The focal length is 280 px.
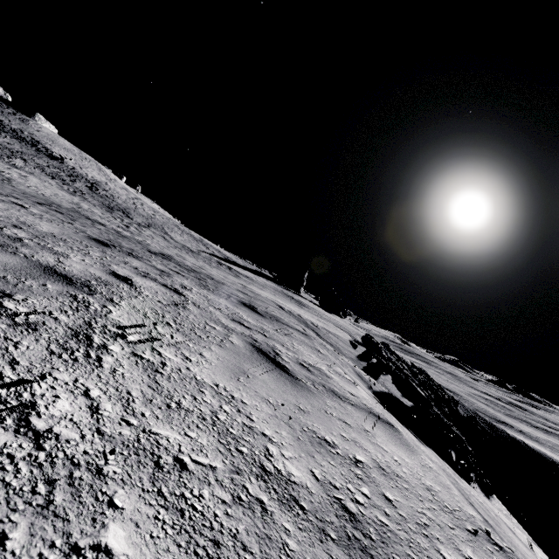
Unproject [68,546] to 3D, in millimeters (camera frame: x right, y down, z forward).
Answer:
(-576, 728, 763)

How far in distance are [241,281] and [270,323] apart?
15.3 meters

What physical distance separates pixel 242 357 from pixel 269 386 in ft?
1.85

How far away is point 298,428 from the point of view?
224 cm

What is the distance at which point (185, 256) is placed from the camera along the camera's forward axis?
67.4 ft

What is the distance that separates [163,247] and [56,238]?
15.2m

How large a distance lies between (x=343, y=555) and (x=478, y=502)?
18.8ft

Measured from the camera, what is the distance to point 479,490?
6.93 metres

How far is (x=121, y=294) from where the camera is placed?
10.2ft

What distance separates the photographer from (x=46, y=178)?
89.1 feet

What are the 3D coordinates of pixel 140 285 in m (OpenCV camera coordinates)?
(-1.99, 0.08, 4.00)

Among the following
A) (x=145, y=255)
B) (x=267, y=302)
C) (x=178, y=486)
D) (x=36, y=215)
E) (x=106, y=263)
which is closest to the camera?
(x=178, y=486)

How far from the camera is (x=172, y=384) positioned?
187 cm

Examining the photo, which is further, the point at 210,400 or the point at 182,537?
the point at 210,400

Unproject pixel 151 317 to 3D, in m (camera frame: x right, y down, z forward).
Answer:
(-1.35, 0.40, 2.94)

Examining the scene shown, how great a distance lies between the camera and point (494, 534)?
214 cm

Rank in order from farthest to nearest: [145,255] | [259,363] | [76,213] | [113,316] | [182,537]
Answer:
[76,213], [145,255], [259,363], [113,316], [182,537]

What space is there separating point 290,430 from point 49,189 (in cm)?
2518

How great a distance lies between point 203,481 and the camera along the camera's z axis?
1.23 metres

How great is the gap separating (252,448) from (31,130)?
7060 cm

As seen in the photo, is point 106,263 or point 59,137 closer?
point 106,263

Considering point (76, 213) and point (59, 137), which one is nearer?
point (76, 213)

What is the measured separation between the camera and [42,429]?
1049 millimetres
